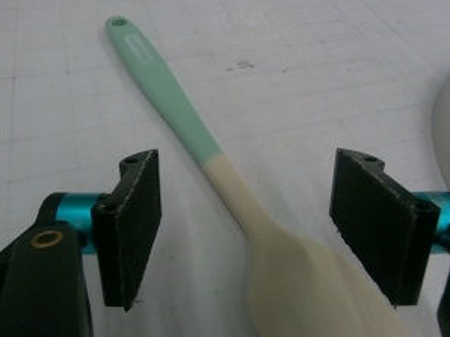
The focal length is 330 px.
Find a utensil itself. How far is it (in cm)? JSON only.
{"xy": [316, 302], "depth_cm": 8.6}
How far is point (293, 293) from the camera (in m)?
0.087
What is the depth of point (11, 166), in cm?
12.4
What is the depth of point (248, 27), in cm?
19.7
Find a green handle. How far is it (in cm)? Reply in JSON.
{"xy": [147, 67], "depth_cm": 15.8}
